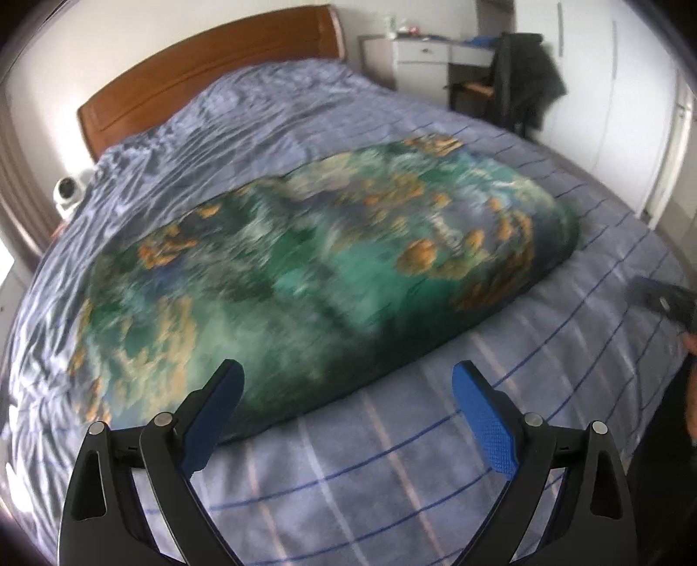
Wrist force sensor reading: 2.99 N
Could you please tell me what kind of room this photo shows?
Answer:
A bedroom
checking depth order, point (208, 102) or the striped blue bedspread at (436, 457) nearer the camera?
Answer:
the striped blue bedspread at (436, 457)
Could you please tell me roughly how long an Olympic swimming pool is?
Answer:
50 metres
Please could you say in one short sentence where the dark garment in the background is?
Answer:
The dark garment is draped over a chair next to the white desk.
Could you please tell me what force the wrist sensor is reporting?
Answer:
2.99 N
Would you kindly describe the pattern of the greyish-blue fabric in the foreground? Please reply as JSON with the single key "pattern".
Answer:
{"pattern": "crossing lines, like a check"}
